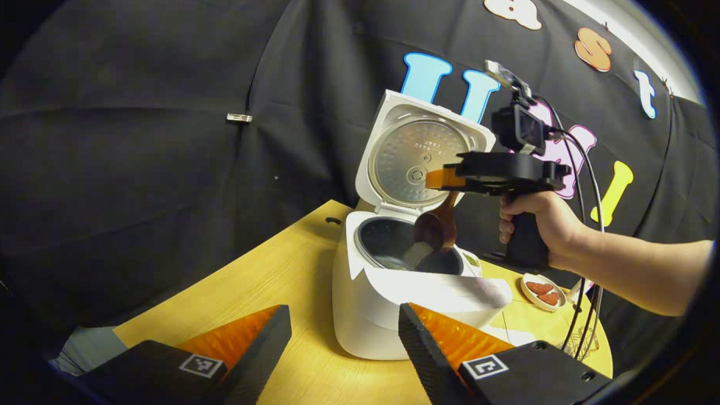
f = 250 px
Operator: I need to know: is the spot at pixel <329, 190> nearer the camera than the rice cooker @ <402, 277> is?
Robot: No.
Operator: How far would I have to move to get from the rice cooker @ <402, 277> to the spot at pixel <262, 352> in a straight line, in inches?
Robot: Roughly 7.6 inches in a straight line.
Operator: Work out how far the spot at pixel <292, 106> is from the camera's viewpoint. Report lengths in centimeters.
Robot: The spot at pixel <292, 106> sits about 80.9 centimeters away.
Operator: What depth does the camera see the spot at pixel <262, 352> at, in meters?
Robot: I'd estimate 0.089 meters.
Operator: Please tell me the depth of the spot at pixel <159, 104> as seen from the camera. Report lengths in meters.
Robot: Around 0.463 meters.
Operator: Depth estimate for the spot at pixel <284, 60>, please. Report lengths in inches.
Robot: 29.3 inches or so.
